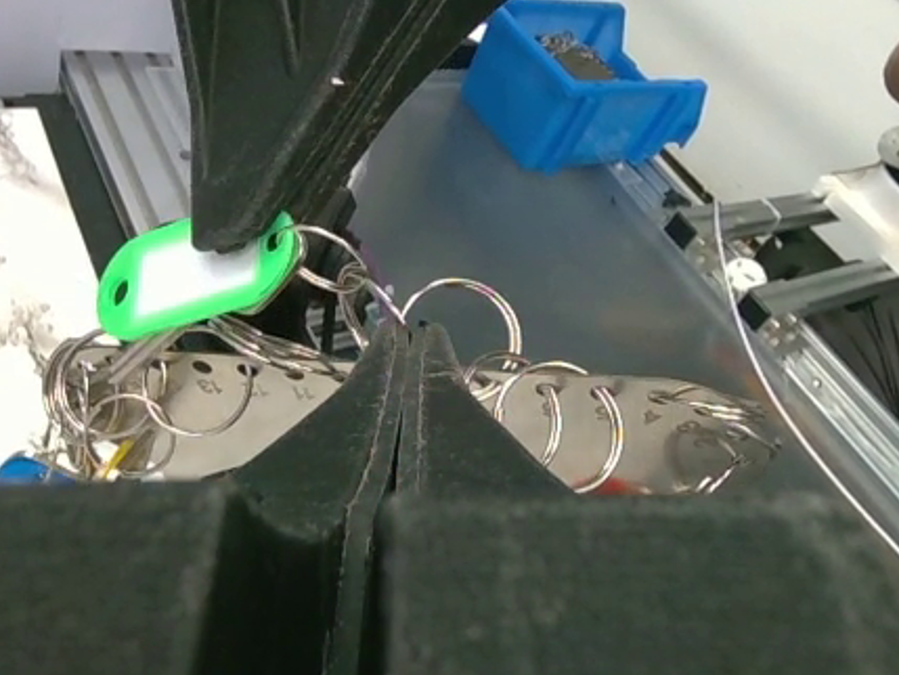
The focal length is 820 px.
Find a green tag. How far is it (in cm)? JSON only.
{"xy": [162, 284], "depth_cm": 16.2}
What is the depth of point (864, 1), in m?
2.043
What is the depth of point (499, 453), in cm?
8.7
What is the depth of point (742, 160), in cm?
234.4
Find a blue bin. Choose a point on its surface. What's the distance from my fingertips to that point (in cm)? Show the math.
Where the fingertips would meet: pixel (414, 340), depth ≈ 14.9 cm
Blue bin: pixel (554, 120), depth ≈ 77.8 cm
Forward = object depth - fingertip depth = 77.8 - 14.9 = 62.9 cm
Right of the fingertips ≈ 10.5 cm
Down from the fingertips ≈ -12.8 cm
Distance = sqrt(forward^2 + right^2 + down^2) = sqrt(62.9^2 + 10.5^2 + (-12.8)^2) = 65.0 cm
